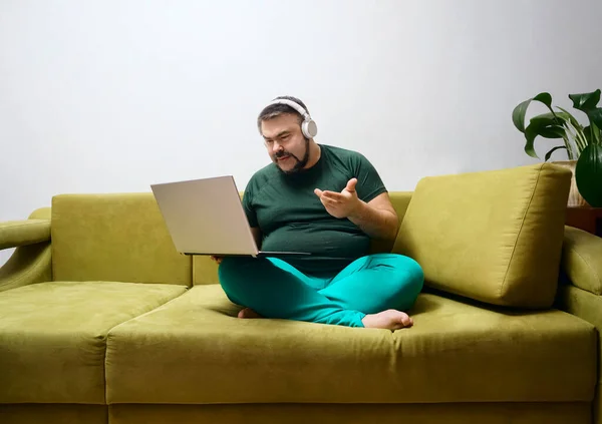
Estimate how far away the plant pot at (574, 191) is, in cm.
160.1
